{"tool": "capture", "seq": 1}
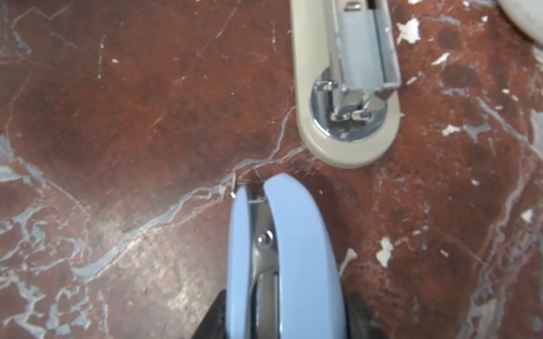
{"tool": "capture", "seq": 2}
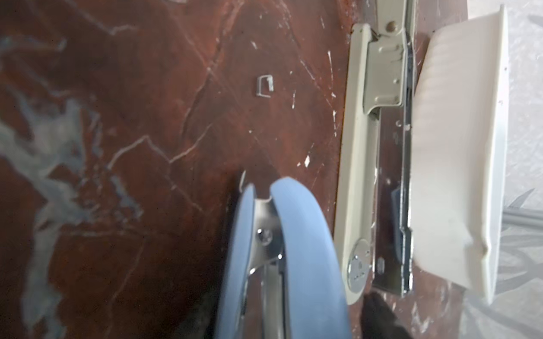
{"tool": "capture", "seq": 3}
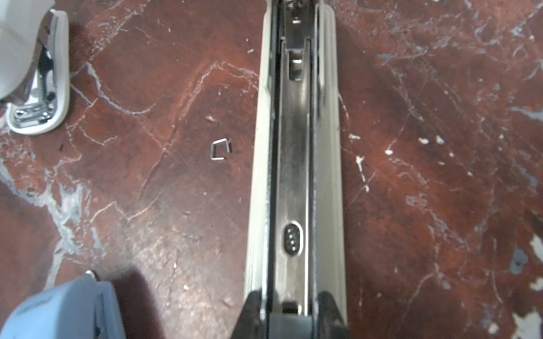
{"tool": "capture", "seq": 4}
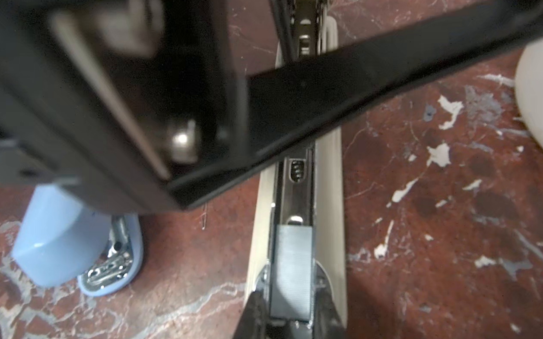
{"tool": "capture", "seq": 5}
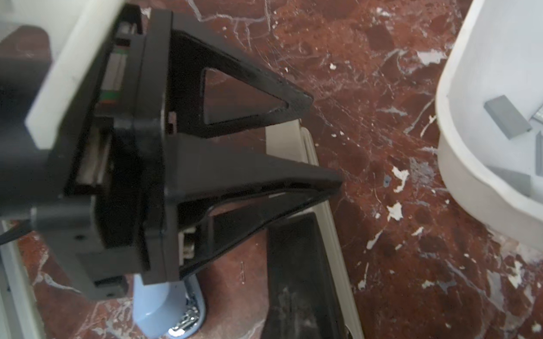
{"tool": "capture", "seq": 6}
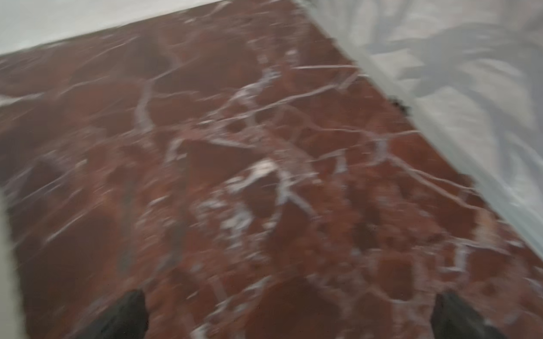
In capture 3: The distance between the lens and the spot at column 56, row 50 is 14 centimeters.
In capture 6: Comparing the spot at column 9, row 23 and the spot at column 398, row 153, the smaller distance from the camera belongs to the spot at column 398, row 153.
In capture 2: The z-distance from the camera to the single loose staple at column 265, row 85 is 11 centimeters.
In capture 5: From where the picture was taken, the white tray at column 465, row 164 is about 12 centimeters away.
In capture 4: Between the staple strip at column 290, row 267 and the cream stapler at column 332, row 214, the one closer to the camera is the staple strip.
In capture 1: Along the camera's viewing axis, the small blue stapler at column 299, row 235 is 8 centimeters out.
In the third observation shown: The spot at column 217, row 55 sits 13 centimeters from the camera.
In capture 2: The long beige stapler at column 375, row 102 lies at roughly 16 centimeters from the camera.
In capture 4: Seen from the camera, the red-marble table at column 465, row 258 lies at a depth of 11 centimeters.
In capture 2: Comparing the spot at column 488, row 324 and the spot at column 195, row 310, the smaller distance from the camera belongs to the spot at column 195, row 310.
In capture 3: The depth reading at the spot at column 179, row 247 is 12 centimeters.
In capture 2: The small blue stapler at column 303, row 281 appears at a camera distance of 8 centimeters.
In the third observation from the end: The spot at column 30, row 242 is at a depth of 10 centimeters.
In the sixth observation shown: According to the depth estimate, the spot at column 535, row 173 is 29 centimeters from the camera.
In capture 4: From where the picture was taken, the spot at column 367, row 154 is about 13 centimeters away.
